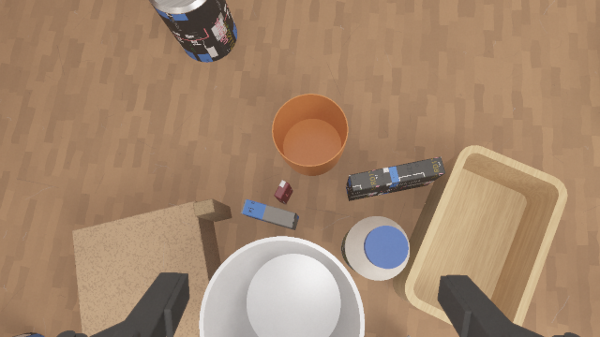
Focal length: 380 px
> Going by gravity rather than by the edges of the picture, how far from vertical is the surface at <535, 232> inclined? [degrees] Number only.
0
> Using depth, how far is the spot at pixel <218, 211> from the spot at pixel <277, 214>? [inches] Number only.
2.4
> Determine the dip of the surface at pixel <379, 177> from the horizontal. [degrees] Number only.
0
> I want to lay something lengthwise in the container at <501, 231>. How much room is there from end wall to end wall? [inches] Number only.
6.0
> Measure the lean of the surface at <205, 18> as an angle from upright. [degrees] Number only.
0
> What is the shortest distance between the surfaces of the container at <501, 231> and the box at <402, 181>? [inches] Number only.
0.2
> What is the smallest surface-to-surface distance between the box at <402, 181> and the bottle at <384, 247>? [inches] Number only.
1.2
